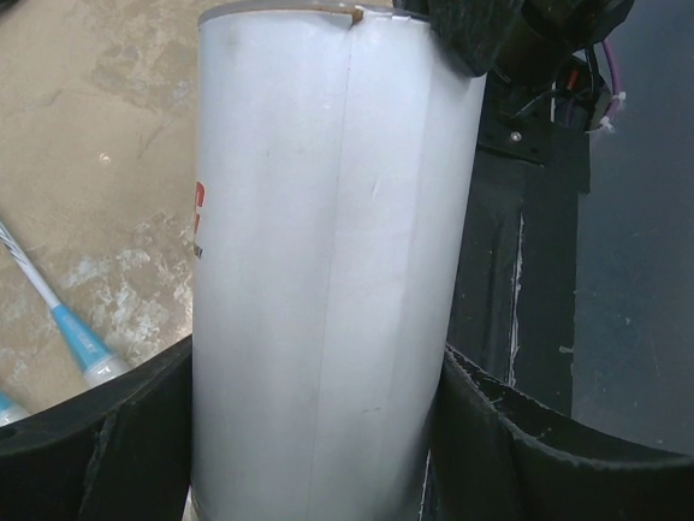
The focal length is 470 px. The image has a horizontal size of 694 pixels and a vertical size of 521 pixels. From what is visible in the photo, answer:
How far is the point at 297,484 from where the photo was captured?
9.1 centimetres

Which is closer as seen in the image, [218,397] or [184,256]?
[218,397]

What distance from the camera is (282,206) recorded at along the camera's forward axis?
0.275 ft

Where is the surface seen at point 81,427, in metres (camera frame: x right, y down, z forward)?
(-0.043, 0.027, 0.074)

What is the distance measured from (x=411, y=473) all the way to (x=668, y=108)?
1.688 feet

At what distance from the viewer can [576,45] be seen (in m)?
0.367

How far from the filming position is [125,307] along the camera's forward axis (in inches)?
12.17

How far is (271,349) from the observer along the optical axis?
0.289 feet

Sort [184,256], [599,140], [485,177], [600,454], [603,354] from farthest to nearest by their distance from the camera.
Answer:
[599,140] > [485,177] > [603,354] > [184,256] > [600,454]

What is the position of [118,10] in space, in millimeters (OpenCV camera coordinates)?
(-192, -211, 392)

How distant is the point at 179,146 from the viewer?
1.177 feet

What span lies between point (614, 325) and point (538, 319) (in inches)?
2.61

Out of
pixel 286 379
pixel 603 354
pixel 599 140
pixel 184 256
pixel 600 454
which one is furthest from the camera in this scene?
pixel 599 140

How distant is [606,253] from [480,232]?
0.112 meters

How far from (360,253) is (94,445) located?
0.177ft

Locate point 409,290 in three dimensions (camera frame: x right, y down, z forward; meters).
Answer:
(0.012, 0.006, 0.091)

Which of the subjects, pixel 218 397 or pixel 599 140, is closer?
pixel 218 397

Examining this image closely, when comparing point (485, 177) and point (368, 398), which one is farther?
point (485, 177)

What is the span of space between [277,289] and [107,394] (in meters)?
0.042

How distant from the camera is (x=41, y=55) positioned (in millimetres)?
362

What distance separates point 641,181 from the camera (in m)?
0.428

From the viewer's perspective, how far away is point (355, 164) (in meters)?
0.082

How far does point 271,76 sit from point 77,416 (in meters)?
0.068
